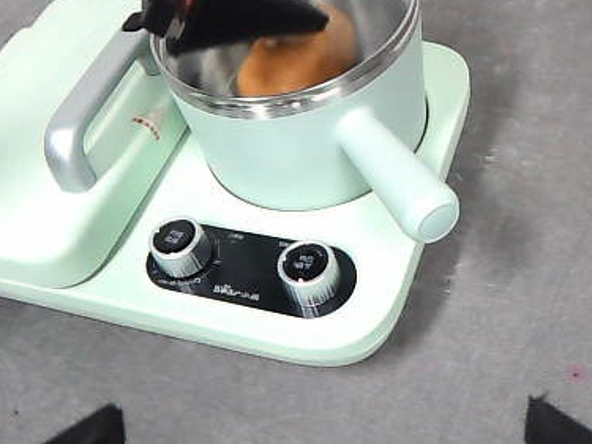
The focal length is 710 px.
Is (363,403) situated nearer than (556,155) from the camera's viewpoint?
Yes

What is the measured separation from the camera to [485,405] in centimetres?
39.3

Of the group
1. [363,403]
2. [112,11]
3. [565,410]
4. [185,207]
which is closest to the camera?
[565,410]

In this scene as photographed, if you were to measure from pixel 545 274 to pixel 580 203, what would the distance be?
6.2 centimetres

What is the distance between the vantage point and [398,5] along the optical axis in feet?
1.364

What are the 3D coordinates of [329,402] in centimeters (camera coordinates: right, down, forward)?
(2.0, 10.7, 41.6)

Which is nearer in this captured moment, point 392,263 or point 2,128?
point 392,263

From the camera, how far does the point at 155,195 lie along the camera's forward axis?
0.479 m

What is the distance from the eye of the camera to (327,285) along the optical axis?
1.282ft

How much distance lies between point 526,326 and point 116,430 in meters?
0.343

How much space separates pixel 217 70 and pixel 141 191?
93 millimetres

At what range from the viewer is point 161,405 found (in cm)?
43.9

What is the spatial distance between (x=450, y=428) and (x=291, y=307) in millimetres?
112

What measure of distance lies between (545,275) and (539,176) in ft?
0.271

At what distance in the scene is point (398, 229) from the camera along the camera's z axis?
41.5 cm

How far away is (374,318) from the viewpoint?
1.257 ft

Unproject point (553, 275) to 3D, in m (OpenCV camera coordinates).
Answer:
(0.160, 0.033, 0.435)

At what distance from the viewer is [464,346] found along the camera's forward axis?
41.9cm

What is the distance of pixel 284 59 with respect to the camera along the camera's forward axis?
0.410 meters

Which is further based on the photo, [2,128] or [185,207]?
[2,128]

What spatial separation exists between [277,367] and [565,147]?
0.253 metres

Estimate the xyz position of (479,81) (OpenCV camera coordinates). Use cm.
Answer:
(14.3, -11.0, 55.7)

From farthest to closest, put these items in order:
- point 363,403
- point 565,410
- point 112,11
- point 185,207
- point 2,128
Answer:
1. point 112,11
2. point 2,128
3. point 185,207
4. point 363,403
5. point 565,410
